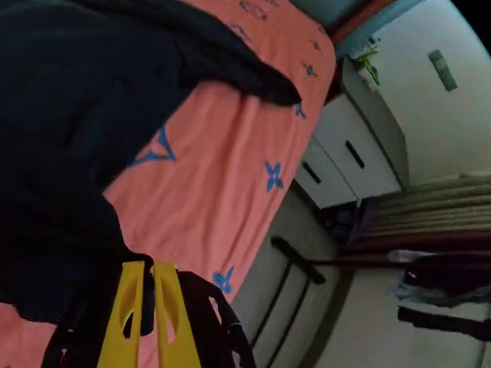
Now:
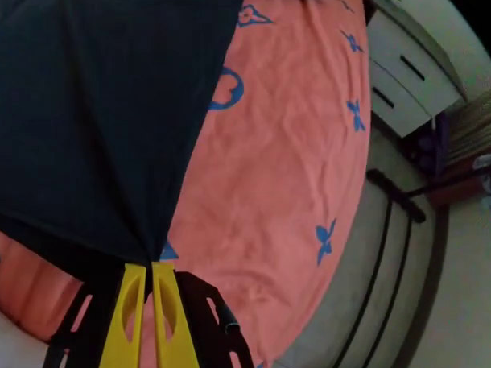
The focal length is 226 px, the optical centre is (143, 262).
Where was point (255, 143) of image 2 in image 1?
hidden
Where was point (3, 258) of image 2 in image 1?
out of view
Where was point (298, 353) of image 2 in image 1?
out of view
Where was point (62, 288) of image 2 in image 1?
out of view
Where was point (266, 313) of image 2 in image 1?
out of view
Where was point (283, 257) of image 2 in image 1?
out of view
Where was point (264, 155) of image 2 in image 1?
hidden
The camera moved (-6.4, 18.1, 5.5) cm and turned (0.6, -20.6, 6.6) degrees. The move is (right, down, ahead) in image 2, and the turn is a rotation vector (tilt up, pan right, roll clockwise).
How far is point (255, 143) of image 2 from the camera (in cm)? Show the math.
Match in image 1: hidden, so can't triangulate
Depth ≈ 17.2 cm
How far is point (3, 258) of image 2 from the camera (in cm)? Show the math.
Match in image 1: out of view, so can't triangulate
Depth ≈ 23.4 cm
